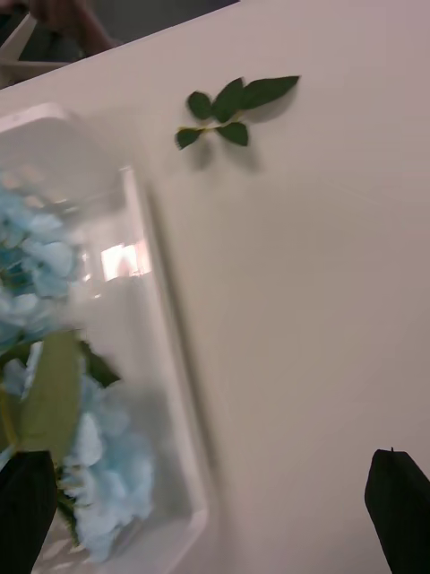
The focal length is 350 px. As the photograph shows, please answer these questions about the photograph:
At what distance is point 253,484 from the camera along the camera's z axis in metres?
0.305

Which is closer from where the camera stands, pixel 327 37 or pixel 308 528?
pixel 308 528

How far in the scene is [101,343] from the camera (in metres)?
0.348

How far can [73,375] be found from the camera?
0.247m

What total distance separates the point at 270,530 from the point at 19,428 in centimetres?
22.1

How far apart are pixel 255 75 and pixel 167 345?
31.6cm

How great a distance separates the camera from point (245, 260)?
35.0cm

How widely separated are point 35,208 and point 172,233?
145mm

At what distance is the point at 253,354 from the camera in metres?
0.329

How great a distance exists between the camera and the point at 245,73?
39.7cm

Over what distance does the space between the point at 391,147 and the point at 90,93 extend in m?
0.350

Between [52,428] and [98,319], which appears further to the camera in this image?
[98,319]

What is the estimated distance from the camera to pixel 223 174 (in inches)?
14.72

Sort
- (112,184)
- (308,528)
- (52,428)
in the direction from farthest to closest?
1. (112,184)
2. (308,528)
3. (52,428)

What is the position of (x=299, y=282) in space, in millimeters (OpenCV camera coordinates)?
(83, -4, 337)

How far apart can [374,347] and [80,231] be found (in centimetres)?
31.7

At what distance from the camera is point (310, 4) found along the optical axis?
0.402 m

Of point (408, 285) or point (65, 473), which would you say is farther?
point (408, 285)

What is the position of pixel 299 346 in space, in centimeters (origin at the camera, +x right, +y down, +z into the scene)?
(8.0, 5.5, 32.4)

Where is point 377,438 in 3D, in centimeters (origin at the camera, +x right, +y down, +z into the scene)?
(14.1, 12.9, 29.8)

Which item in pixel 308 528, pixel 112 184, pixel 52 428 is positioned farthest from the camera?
pixel 112 184

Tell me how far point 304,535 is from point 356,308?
19.9cm

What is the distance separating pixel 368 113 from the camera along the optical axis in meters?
0.362
